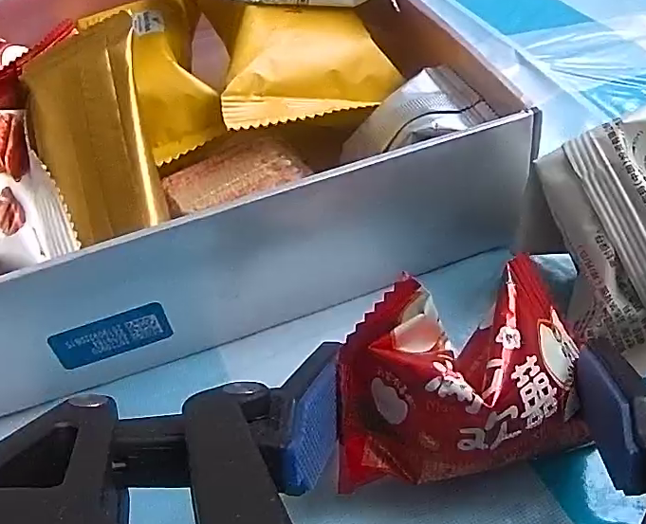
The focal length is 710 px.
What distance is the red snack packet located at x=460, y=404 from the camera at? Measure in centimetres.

Around 12.7 cm.

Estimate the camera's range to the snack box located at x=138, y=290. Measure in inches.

About 6.7 in.

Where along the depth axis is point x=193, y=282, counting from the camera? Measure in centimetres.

Depth: 17.6 cm.

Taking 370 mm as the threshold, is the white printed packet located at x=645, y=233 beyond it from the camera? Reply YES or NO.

NO

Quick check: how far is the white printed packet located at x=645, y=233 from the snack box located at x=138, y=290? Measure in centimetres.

Just about 12.3 cm.

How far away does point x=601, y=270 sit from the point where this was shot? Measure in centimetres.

Estimated at 15.9 cm.

